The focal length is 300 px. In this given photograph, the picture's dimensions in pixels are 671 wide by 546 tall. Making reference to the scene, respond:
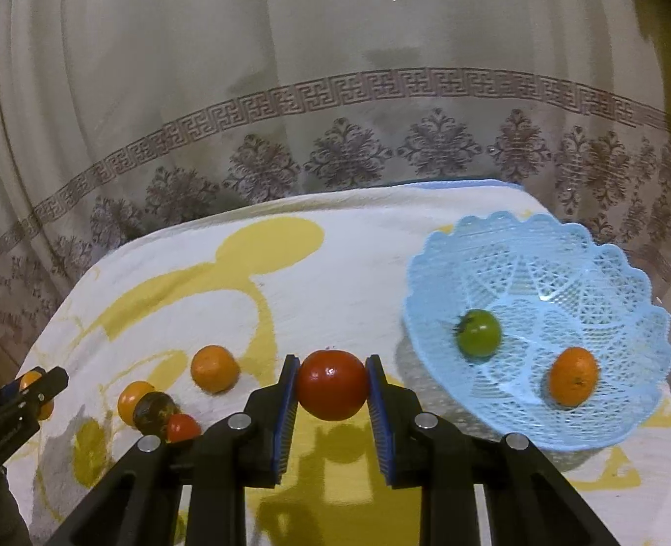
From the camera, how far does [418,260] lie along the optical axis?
21.4 centimetres

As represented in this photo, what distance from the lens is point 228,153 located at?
0.468m

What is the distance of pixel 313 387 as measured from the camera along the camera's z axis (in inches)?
4.19

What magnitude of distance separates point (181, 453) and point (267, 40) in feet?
1.627

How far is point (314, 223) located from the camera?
1.337ft

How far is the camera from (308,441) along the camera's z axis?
0.595ft

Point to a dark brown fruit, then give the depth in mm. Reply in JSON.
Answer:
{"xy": [152, 412], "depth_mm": 180}

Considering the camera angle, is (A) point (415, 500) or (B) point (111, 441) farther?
(B) point (111, 441)

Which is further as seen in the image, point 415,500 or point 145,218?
point 145,218

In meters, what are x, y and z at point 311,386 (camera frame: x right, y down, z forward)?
(-0.009, 0.042, 0.107)

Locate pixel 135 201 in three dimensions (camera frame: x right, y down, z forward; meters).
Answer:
(-0.408, -0.153, 0.508)

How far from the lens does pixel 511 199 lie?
1.181ft

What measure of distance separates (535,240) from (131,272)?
0.526 meters

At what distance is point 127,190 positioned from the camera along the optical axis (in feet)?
1.604

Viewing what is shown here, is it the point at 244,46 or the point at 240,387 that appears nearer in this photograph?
the point at 240,387

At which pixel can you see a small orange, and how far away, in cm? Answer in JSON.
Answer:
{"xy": [574, 376], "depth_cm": 13.5}

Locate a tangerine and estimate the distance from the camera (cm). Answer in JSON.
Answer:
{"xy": [215, 368], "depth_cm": 21.4}

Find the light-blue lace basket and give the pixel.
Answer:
(603,267)

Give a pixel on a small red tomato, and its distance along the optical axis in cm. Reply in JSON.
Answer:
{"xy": [183, 428], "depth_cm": 17.9}

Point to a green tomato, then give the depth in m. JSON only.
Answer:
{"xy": [479, 333], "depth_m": 0.186}

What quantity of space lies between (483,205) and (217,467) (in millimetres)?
387

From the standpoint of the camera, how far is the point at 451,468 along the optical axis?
0.053m

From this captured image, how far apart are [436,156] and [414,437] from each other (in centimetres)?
49.5
